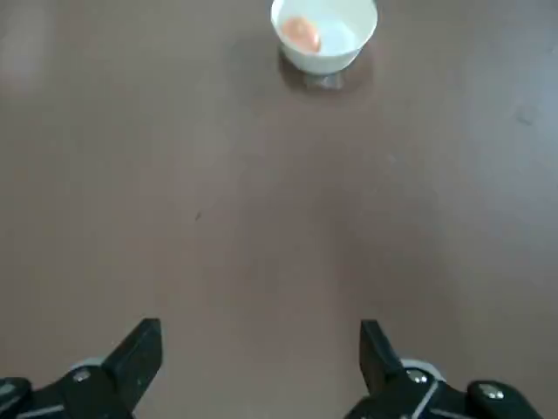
To reach the egg, the hand has to go right.
Distance from the claw tips to the bowl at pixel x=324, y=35 is estimated at 37.0 centimeters.
In the tool frame, the up-or-down offset from the tool line to the egg is 22.7 centimeters up.
Projected onto the approach axis, the distance from the fingertips to the egg comes to 26.1 centimeters.
